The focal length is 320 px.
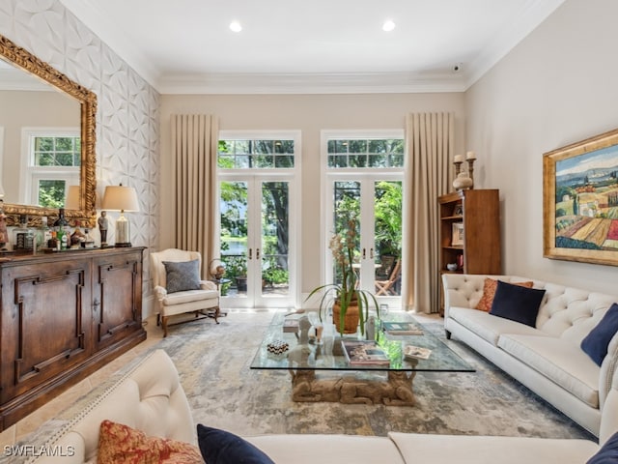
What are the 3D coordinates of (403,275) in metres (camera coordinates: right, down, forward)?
(1.44, 0.66, 4.90)

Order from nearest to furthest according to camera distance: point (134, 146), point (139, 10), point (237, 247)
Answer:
point (139, 10) < point (134, 146) < point (237, 247)

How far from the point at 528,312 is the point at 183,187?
457cm

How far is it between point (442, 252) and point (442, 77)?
2.62 meters

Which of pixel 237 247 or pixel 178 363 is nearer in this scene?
pixel 178 363

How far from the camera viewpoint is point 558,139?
3068 millimetres

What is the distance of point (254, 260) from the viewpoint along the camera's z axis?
16.5ft

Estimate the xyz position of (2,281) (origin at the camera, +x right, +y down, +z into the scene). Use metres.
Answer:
(-1.96, 0.32, 2.04)

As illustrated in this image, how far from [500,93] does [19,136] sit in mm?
5083

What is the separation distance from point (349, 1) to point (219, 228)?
134 inches

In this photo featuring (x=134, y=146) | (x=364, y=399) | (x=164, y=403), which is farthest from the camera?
(x=134, y=146)

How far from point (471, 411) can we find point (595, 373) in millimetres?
763

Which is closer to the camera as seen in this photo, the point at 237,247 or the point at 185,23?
the point at 185,23

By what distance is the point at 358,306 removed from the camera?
2.55 meters

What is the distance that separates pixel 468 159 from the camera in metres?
4.16

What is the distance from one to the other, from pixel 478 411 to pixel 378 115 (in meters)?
4.08

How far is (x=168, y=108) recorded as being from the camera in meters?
4.93

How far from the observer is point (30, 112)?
8.90ft

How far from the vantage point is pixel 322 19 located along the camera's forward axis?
3551 millimetres

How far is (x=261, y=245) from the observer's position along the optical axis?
5047 mm

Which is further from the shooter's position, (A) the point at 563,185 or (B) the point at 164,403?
(A) the point at 563,185

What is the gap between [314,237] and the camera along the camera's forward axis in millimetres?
4941

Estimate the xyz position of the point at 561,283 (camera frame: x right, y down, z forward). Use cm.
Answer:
(240, 49, 303)
